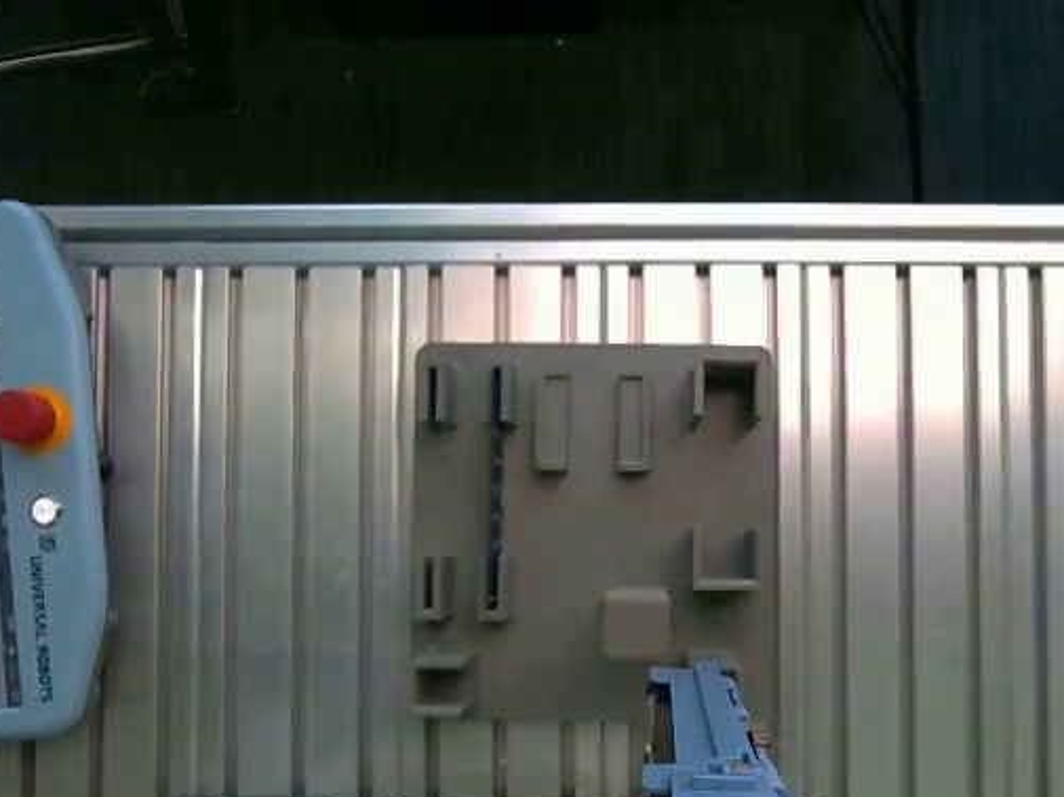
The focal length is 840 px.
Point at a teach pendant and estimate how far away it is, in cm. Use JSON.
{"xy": [28, 467], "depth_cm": 44.5}
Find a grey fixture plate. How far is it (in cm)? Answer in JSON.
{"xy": [599, 530], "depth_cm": 47.8}
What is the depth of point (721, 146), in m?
1.303
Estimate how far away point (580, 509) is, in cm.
47.8
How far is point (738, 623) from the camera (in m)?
0.482
